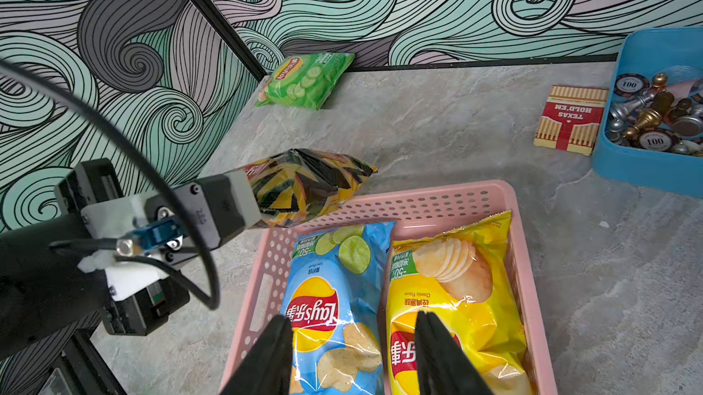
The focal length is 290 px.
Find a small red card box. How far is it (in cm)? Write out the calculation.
Location: (571, 118)
Edge pixels: (562, 150), (578, 86)
Span in the image = √((578 - 562)² + (150 - 86)²) = 66 px
Physical span ≈ 9.5 cm
Depth = focal length · physical span / span in the image = 290 · 9.5 / 66 = 41.7 cm
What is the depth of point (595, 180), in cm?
35.8
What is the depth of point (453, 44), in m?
0.56
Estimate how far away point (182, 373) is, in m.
0.47
